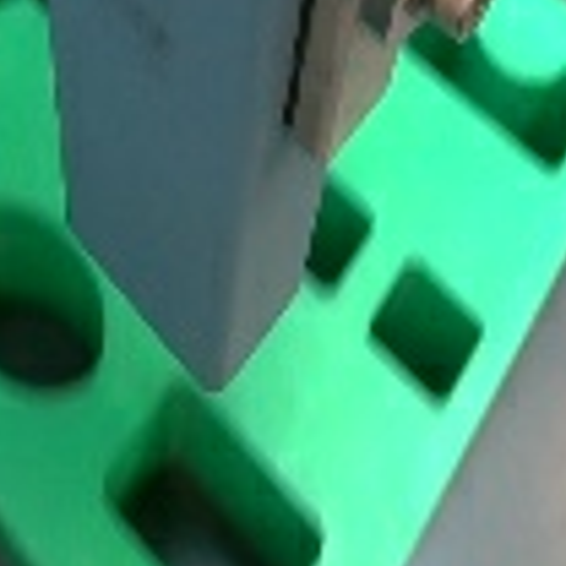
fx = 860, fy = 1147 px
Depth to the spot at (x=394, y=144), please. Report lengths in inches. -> about 10.9 in
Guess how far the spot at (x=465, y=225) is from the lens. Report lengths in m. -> about 0.271 m
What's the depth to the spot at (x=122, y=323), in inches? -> about 9.5 in
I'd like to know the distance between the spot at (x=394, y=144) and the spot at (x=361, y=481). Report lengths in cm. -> about 8.4 cm
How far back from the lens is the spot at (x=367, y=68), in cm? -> about 12.6 cm
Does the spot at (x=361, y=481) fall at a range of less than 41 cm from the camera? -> yes
